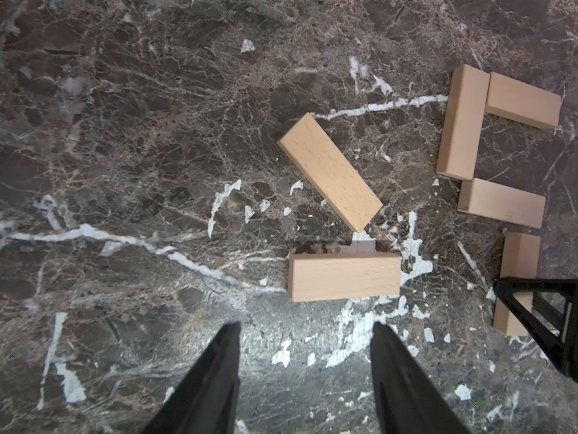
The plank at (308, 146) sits 132 mm from the gripper's fingertips.
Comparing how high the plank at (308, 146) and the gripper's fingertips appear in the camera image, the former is higher.
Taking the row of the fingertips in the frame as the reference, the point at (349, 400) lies below it.
